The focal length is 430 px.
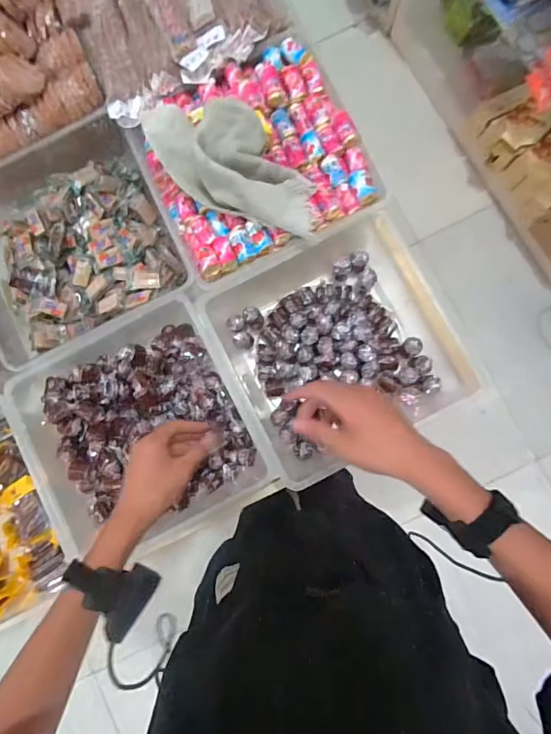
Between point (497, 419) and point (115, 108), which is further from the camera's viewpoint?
point (497, 419)

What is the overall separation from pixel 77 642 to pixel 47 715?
53 millimetres

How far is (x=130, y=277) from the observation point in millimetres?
637

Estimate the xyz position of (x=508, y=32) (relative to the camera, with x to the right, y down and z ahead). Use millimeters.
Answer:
(500, -721, 953)

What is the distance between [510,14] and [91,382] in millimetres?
1131

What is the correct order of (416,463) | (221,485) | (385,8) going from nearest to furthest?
(416,463) → (221,485) → (385,8)

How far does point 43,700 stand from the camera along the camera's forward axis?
0.35 meters

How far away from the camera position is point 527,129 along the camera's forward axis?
1079mm

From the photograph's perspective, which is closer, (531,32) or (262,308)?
(262,308)

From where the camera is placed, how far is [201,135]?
1.677 feet

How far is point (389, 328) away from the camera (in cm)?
68.9

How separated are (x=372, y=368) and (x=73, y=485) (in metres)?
0.47

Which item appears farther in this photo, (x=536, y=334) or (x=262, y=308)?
(x=536, y=334)

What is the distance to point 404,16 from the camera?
120.7cm

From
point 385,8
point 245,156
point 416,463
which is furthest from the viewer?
point 385,8

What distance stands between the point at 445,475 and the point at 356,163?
1.418 ft

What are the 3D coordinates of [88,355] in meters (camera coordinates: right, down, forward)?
(-0.278, -0.017, 0.626)

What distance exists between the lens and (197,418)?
689mm

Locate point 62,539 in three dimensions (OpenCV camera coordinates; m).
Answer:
(-0.289, 0.234, 0.570)

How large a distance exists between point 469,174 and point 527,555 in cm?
125.2

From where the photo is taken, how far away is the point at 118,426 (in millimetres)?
645

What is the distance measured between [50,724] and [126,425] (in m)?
0.37

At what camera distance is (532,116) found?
1066 millimetres
